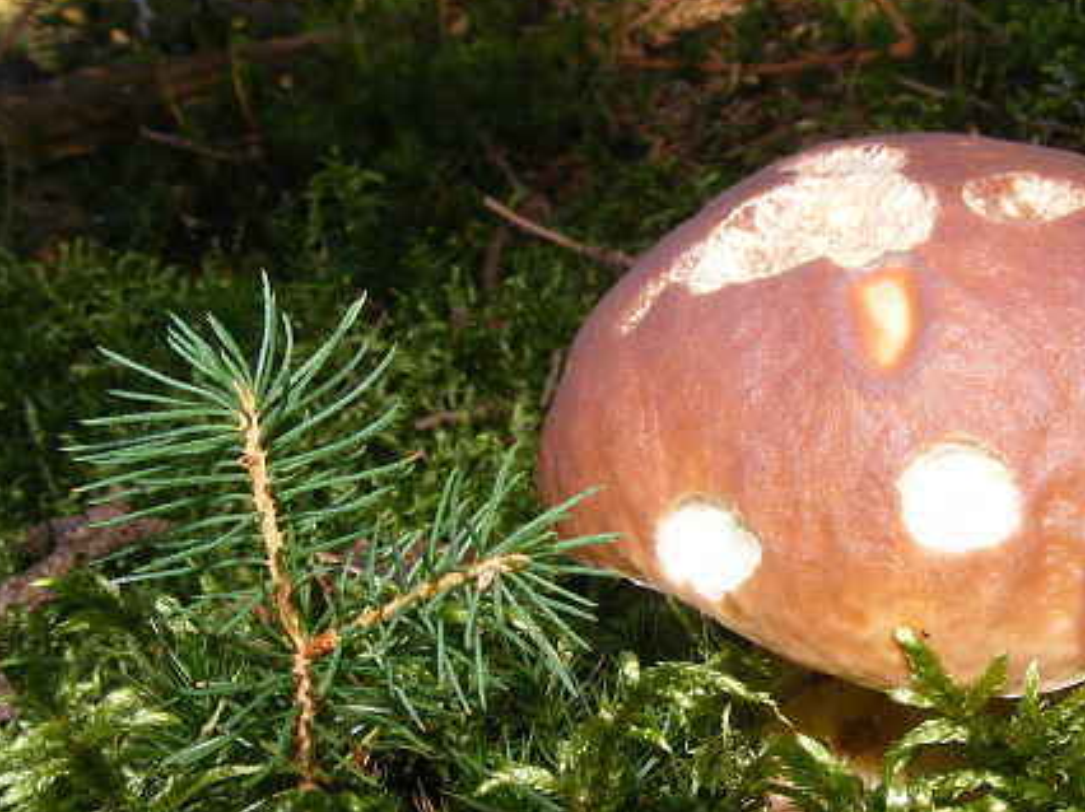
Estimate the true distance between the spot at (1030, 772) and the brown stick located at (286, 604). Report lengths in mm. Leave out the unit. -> 109
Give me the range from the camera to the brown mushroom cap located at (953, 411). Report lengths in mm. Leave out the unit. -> 218
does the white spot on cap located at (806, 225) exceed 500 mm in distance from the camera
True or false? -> False
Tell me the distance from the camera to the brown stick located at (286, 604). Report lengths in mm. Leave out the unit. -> 208
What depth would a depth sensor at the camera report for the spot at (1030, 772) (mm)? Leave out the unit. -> 236
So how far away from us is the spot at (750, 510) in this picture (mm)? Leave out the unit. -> 224
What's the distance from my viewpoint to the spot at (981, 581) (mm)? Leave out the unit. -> 216
